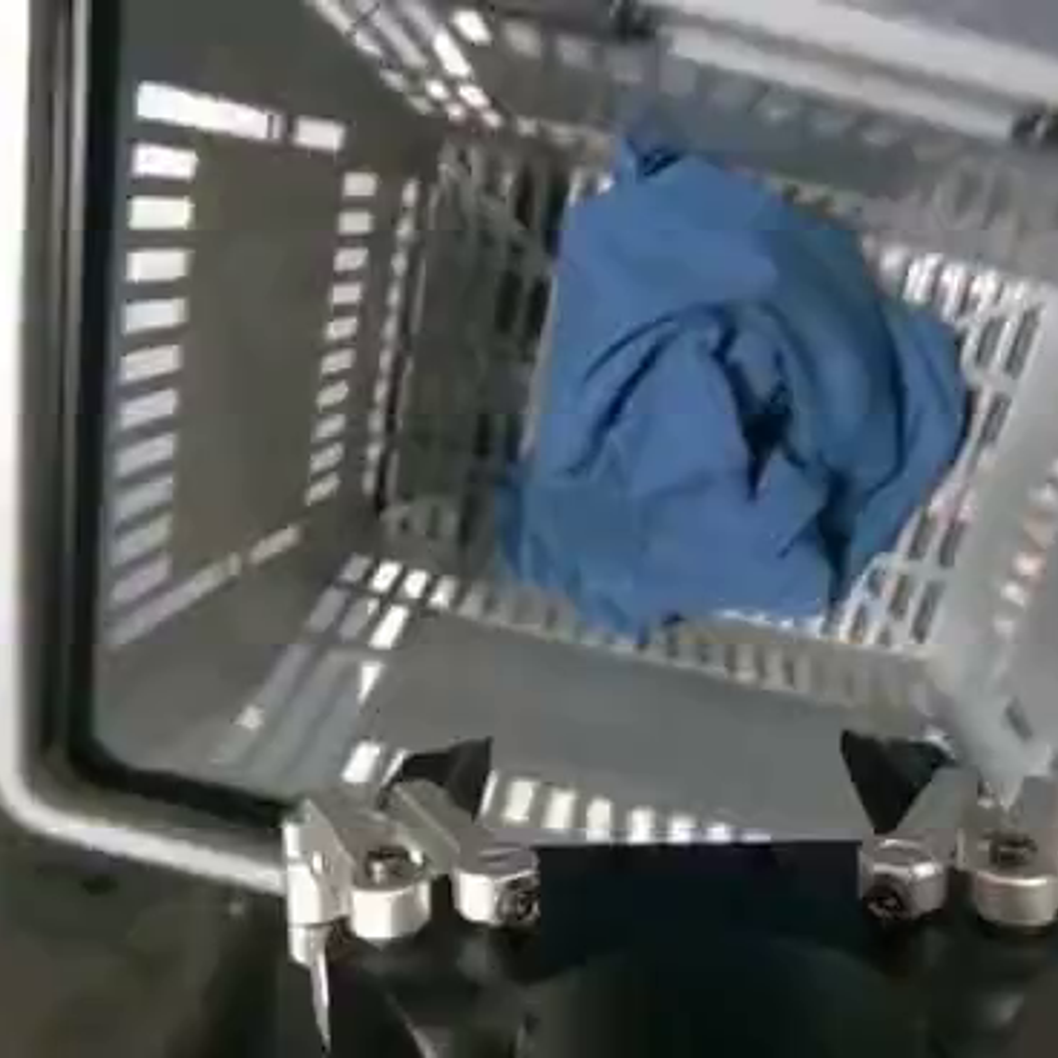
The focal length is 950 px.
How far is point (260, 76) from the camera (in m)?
0.303
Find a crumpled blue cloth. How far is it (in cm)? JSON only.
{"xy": [720, 406], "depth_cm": 35.4}
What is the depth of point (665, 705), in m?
0.410
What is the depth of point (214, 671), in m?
0.358
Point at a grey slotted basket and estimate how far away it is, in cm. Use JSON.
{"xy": [61, 576], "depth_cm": 28.7}
